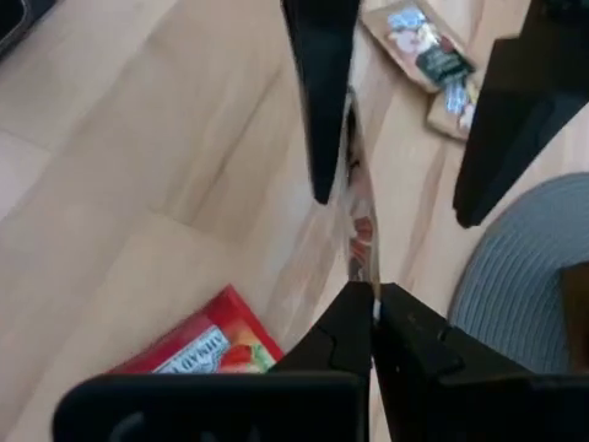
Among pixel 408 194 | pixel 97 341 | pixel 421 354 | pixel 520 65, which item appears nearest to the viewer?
pixel 421 354

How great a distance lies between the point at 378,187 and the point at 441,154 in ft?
0.18

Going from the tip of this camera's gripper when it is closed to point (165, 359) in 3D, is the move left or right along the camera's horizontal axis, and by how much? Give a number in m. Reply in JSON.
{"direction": "left", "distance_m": 0.074}

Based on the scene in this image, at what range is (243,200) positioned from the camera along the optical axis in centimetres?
20.7

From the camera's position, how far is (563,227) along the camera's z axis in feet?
0.84

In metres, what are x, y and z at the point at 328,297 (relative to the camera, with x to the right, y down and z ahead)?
(0.018, 0.039, 0.202)

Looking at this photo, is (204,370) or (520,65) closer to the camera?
(520,65)

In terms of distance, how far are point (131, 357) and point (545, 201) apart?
10.54 inches

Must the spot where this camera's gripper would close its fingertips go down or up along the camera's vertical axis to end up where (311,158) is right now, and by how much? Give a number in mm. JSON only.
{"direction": "up", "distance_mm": 38}

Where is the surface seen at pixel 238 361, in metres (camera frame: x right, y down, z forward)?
(-0.024, 0.063, 0.179)

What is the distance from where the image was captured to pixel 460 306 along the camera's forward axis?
8.59 inches

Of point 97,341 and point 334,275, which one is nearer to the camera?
point 97,341

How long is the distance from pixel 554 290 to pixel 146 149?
0.25 meters

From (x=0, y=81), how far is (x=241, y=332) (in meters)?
0.16

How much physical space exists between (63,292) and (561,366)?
0.27 metres

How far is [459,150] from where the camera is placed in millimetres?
256

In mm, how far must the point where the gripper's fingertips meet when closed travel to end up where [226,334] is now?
95

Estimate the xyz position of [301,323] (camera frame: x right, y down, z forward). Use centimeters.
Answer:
(0.4, 5.0, 19.5)

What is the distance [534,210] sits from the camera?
10.06 inches

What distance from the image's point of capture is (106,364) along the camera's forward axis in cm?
17.0

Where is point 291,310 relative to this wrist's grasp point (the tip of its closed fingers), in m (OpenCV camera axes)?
(-0.022, 0.025, 0.088)

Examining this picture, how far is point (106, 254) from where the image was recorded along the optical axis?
0.18 m

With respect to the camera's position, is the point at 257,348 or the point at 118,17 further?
the point at 118,17

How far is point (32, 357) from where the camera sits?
0.17 metres

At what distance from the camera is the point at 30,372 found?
0.534 ft

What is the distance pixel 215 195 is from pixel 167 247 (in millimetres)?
34

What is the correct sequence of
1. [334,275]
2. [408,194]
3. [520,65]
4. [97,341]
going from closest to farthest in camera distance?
[520,65] < [97,341] < [334,275] < [408,194]
